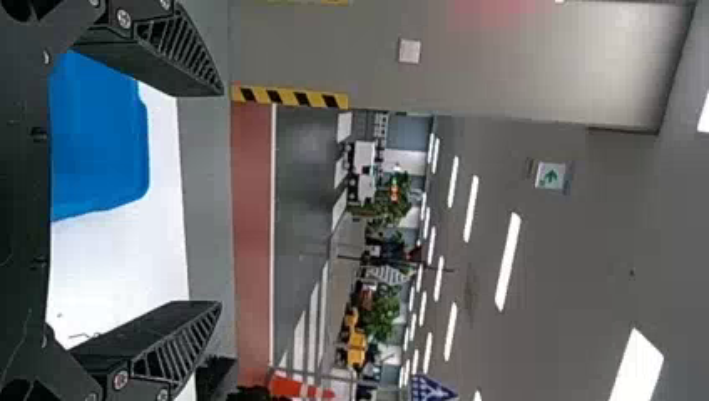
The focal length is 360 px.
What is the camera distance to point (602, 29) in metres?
2.070

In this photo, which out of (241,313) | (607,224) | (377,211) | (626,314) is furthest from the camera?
(377,211)

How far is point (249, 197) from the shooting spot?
122.09 inches

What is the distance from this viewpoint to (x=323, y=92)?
2.349m

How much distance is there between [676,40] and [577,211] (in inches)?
55.49

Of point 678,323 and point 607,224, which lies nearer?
point 678,323

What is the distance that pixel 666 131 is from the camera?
6.866ft

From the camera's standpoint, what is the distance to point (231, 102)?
8.557 ft

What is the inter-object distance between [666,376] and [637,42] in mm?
1859

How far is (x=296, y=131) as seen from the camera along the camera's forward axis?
14.038 ft

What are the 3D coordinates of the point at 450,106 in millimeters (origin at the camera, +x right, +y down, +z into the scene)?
(601, -585, 2269)

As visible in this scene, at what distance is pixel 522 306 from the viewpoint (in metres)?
4.032

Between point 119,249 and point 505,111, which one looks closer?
point 119,249

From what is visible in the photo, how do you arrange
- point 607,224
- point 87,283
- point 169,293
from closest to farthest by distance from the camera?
point 87,283 → point 169,293 → point 607,224

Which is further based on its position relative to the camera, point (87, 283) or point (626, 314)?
point (626, 314)

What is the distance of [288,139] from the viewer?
3.953m

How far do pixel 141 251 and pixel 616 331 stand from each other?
2857 millimetres

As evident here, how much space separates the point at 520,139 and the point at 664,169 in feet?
8.728

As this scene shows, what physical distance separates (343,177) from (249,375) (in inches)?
228.43

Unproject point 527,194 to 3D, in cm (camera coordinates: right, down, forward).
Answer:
(201.9, -5.2, 421.9)

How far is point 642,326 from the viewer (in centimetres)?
212.1

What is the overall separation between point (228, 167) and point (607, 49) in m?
2.488

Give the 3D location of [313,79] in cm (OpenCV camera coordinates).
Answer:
(-26.7, -77.6, 233.7)
